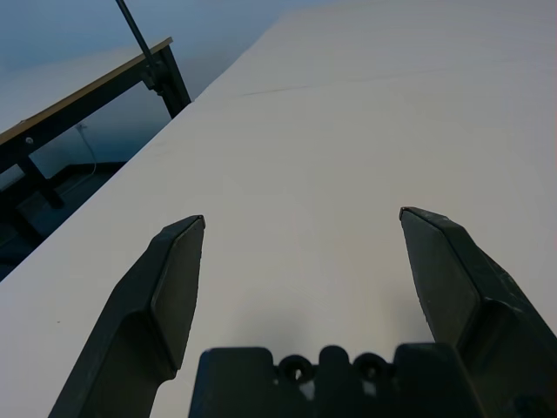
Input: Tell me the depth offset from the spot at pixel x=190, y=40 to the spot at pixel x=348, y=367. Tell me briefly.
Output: Around -140.8 cm, I think.
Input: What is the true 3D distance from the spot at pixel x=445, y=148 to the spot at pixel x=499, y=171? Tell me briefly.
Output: Looks like 4.9 cm.
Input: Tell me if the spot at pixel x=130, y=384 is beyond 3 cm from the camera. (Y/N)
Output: Y
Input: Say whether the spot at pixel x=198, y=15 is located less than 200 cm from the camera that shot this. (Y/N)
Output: Y
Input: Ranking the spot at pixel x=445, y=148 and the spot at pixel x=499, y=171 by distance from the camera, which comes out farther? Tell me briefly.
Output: Probably the spot at pixel x=445, y=148.
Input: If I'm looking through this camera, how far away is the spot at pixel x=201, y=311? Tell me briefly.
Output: Roughly 20.3 cm.
